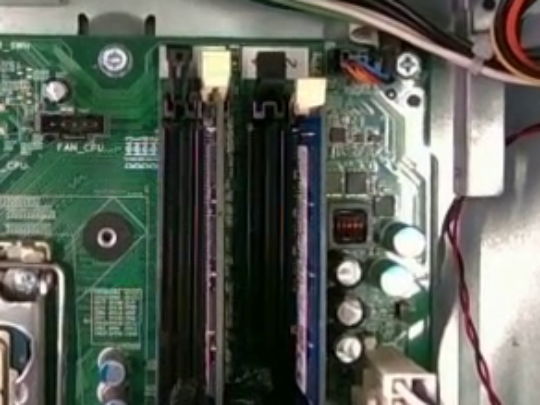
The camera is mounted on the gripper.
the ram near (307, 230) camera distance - 166 mm
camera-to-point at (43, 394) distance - 176 mm
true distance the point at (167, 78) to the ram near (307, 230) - 49 mm
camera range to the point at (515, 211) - 212 mm
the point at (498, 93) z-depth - 198 mm
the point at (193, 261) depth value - 163 mm
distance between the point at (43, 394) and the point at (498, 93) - 138 mm
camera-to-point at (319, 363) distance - 163 mm
